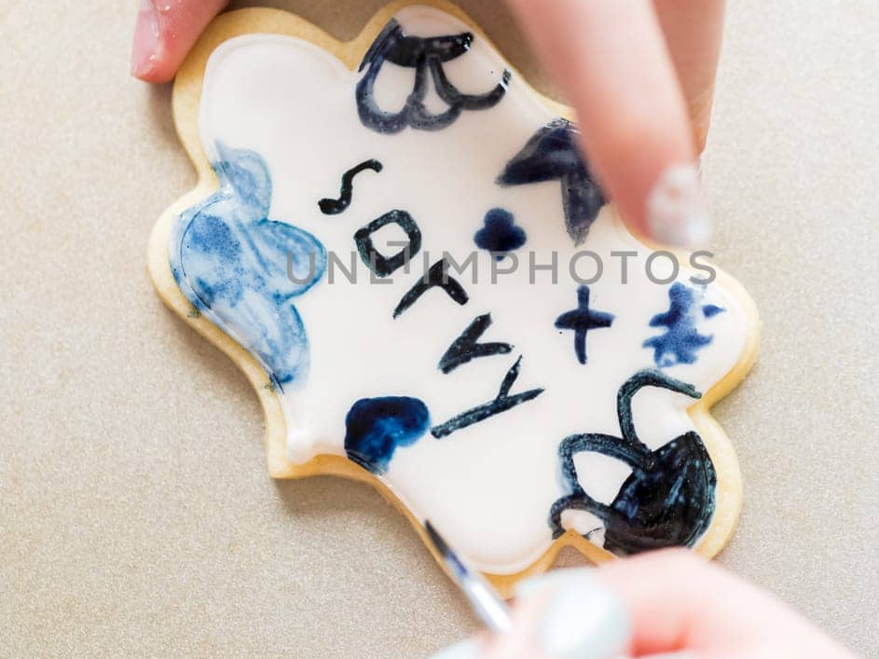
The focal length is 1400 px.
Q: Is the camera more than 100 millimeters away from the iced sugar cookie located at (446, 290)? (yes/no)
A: Yes.
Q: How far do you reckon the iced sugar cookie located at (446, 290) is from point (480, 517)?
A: Roughly 3.2 centimeters.
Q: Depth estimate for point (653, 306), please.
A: Roughly 19.5 centimeters.
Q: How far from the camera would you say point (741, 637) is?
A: Roughly 14.0 centimeters.
